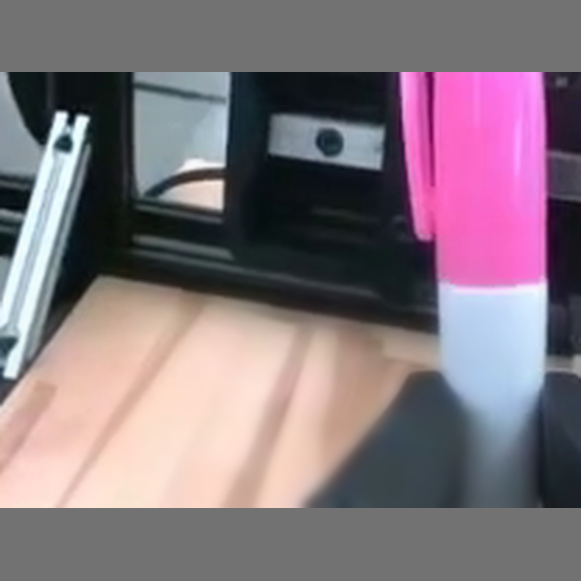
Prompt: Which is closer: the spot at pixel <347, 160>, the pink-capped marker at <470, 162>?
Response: The pink-capped marker at <470, 162>

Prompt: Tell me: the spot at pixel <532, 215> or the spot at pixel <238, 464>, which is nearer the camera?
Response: The spot at pixel <532, 215>

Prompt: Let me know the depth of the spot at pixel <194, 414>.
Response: 0.494 m

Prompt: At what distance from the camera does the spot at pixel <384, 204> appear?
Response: 0.190 m

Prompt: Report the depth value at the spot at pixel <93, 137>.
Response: 0.539 m

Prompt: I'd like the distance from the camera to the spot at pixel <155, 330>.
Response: 0.554 m

